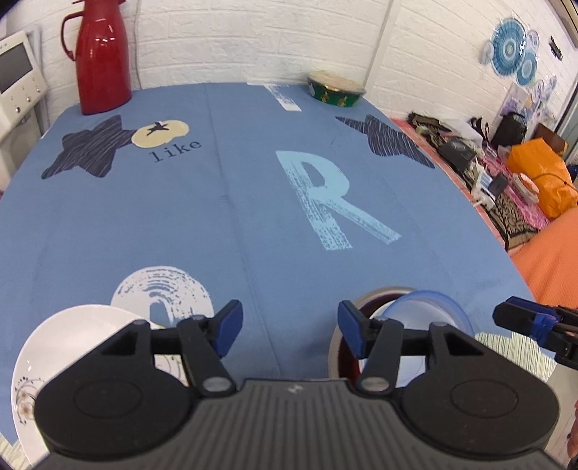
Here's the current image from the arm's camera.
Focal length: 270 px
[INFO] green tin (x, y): [336, 92]
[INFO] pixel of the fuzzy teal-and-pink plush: not in the image
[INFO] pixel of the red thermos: [101, 58]
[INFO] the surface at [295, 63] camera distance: 63.7 centimeters
